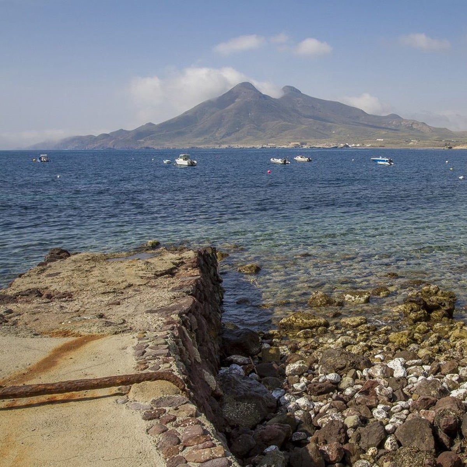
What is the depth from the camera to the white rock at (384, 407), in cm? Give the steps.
Opposite edges: (377, 405), (390, 409)
Physical size across the line of sight: about 36.4 cm
Size in pixels = sqrt((390 - 377)^2 + (409 - 405)^2) = 14 px
Focal length: about 460 px
Distance = focal length * physical size / size in pixels = 460 * 36.4 / 14 = 1196.0 cm
